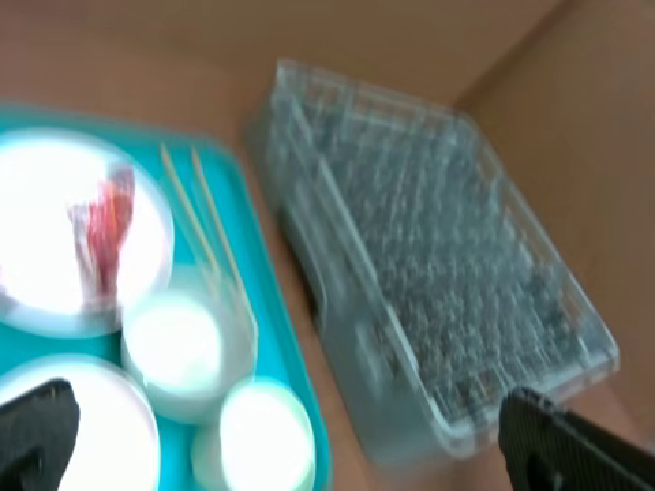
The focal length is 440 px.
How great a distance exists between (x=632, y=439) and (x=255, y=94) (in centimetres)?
87.6

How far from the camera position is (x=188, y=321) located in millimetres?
418

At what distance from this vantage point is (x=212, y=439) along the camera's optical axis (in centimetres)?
32.2

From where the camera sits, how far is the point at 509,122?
97.3cm

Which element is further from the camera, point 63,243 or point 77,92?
point 77,92

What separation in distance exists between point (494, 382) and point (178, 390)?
422 mm

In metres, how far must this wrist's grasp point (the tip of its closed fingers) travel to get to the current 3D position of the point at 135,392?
0.28

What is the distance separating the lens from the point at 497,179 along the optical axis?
0.89 m

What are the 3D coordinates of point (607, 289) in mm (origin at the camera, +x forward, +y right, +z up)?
(874, 526, -84)

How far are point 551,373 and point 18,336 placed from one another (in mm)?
683

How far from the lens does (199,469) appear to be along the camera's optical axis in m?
0.34

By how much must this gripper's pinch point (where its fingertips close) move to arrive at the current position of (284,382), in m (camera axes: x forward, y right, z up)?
(0.357, -0.036, -0.106)

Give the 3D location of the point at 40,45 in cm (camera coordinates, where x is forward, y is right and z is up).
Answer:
(50.4, -34.7, 24.2)

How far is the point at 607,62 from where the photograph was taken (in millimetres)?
850

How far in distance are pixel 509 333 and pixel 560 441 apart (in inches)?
26.28

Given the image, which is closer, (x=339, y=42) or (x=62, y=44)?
(x=62, y=44)

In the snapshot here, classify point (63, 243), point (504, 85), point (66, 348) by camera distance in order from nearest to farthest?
point (66, 348)
point (63, 243)
point (504, 85)

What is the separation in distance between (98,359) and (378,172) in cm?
52.4

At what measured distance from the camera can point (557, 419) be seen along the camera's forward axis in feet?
0.26

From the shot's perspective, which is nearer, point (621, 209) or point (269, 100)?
point (269, 100)

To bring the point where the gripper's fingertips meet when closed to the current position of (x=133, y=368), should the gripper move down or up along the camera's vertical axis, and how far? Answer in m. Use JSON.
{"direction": "down", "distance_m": 0.067}

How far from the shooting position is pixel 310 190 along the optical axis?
540 millimetres

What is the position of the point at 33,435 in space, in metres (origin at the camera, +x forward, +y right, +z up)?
(0.075, -0.053, -0.034)

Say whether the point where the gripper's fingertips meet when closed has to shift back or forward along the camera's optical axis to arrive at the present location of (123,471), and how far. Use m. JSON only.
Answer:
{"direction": "forward", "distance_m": 0.210}

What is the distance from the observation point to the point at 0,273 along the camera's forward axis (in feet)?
1.09

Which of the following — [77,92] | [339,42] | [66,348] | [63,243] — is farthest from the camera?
[339,42]
